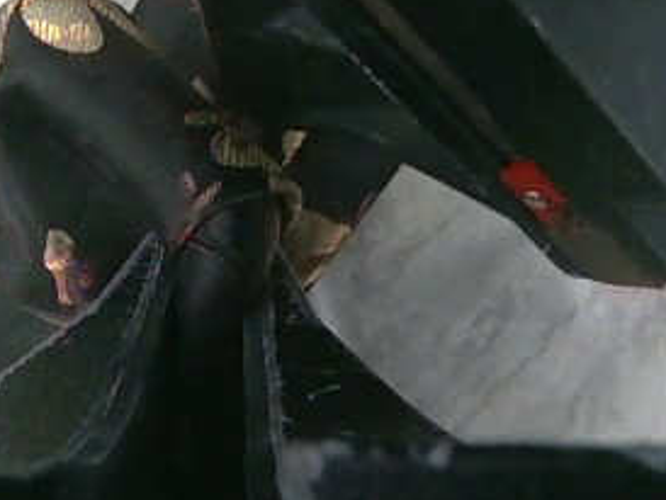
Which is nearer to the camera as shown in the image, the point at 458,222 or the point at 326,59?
the point at 326,59

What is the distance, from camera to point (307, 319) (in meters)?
0.11

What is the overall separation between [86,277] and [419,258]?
0.08m

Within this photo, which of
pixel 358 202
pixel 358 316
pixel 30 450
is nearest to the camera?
pixel 30 450

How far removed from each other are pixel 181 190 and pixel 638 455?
9.5 centimetres

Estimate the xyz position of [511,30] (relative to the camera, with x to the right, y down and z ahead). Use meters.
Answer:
(0.012, -0.015, 0.064)

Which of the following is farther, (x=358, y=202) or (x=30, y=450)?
(x=358, y=202)

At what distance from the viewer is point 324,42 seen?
123 mm

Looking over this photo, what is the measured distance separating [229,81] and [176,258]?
3.3 cm

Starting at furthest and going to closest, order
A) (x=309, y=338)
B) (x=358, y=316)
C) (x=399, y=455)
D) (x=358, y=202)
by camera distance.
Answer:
1. (x=358, y=316)
2. (x=358, y=202)
3. (x=309, y=338)
4. (x=399, y=455)

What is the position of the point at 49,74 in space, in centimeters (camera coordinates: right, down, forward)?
(-3.9, -2.4, 12.8)

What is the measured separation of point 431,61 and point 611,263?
0.03 m

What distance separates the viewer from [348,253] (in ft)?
0.64

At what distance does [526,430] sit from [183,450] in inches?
3.82

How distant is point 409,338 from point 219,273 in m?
0.08

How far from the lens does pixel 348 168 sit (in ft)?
0.54

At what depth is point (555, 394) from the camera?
196 mm

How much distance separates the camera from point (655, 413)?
197 mm

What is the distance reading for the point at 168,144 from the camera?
0.413 ft

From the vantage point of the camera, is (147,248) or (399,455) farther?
(147,248)

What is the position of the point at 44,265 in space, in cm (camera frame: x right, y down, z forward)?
(-4.4, 0.2, 14.2)

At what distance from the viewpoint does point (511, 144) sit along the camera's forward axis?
82mm

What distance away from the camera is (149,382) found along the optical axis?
92 mm
